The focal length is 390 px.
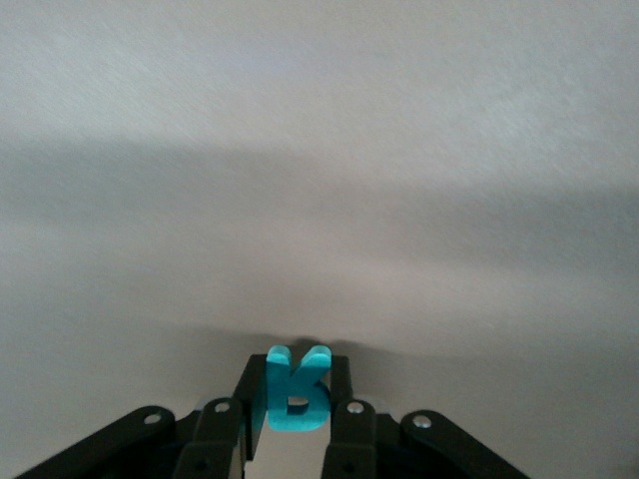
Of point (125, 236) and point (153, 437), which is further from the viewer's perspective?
point (125, 236)

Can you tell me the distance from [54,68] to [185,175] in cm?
6.2

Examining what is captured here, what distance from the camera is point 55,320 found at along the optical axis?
0.552ft

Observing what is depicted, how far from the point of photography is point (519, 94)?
5.50 inches

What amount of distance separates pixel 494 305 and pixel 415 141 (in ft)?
0.243

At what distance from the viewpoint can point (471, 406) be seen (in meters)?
0.168

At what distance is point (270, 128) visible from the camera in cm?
14.6

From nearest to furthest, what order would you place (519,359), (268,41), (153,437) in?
1. (153,437)
2. (268,41)
3. (519,359)

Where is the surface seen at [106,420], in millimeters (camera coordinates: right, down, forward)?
(-100, 82, 178)

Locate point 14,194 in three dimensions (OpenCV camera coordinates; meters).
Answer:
(-0.126, -0.020, 0.156)

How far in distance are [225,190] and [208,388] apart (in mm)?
89

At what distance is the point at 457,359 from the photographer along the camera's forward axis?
16.4cm

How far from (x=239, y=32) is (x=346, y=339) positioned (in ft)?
0.415

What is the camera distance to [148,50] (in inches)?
5.59

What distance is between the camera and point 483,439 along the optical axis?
171mm

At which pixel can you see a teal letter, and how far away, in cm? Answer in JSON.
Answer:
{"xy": [297, 390], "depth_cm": 14.7}

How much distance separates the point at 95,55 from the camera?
0.143 metres
